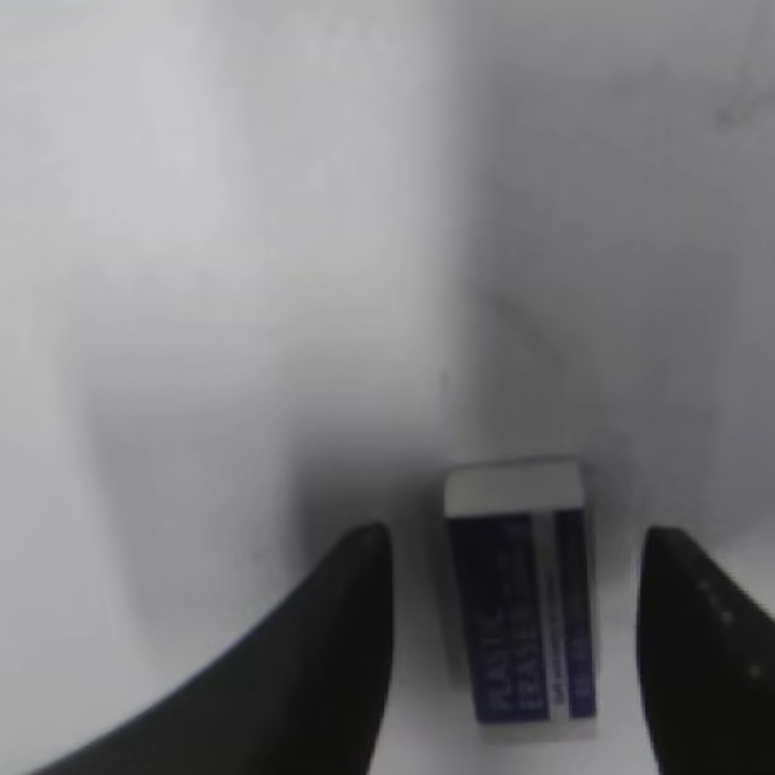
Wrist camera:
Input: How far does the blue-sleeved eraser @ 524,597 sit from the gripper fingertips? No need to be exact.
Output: The fingertips are 4 mm from the blue-sleeved eraser @ 524,597.
